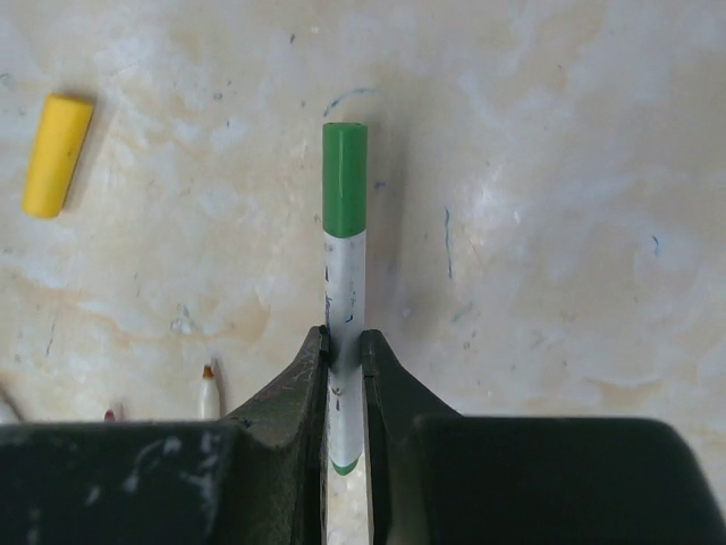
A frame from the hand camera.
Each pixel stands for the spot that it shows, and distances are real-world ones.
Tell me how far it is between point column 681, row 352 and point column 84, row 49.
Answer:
about 22.0 centimeters
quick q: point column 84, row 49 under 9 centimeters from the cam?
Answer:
no
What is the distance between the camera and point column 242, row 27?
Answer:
about 12.9 centimeters
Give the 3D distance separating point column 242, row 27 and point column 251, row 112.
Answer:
about 2.4 centimeters
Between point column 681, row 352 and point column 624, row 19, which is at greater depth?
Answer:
point column 681, row 352
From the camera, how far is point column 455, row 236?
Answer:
about 14.6 centimeters
